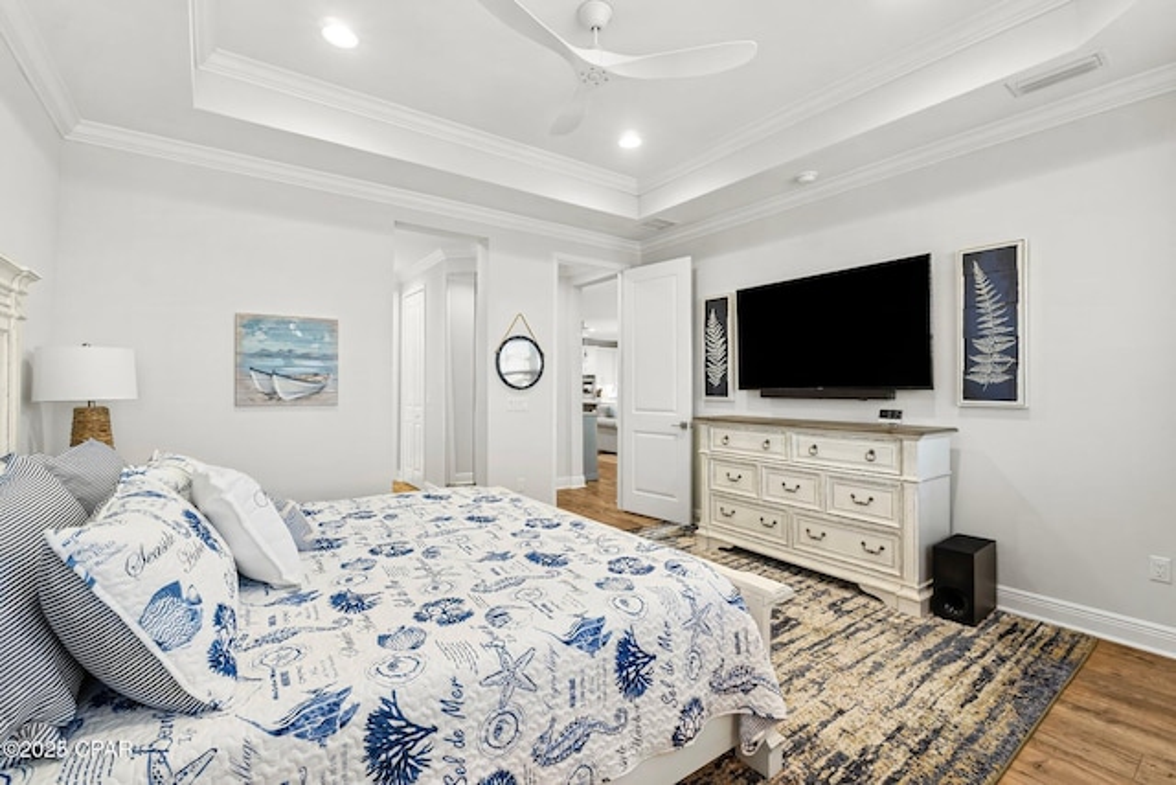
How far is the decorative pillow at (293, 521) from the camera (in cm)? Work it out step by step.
Edges: (284, 499), (311, 550)
Physical size ≈ 20.9 cm
Apparent size = √((311 - 284)² + (550 - 499)²) = 58 px
Focal length ≈ 540 px
Distance from the camera = focal length · physical size / apparent size = 540 · 20.9 / 58 = 194.6 cm
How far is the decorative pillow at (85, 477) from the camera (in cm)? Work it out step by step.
Edges: (46, 457), (94, 512)
Physical size ≈ 22.3 cm
Apparent size = √((94 - 46)² + (512 - 457)²) = 73 px
Distance from the camera = focal length · physical size / apparent size = 540 · 22.3 / 73 = 165.0 cm
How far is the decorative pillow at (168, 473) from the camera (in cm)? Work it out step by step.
Edges: (127, 470), (191, 491)
Physical size ≈ 21.7 cm
Apparent size = √((191 - 127)² + (491 - 470)²) = 67 px
Distance from the camera = focal length · physical size / apparent size = 540 · 21.7 / 67 = 174.9 cm
